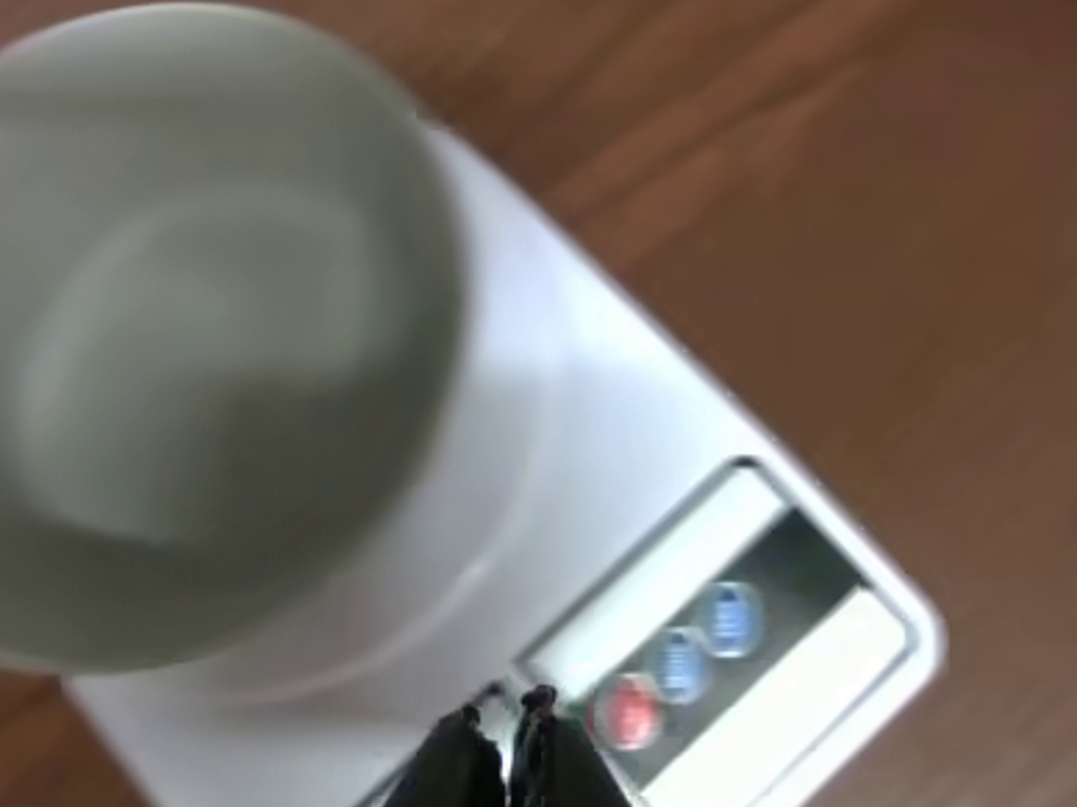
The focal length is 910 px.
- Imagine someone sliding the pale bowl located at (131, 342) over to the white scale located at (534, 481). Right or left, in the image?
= right
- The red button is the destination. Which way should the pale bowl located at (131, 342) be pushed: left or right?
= right
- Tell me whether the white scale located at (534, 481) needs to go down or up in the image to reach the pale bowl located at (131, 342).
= up
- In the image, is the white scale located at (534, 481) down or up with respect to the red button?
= up
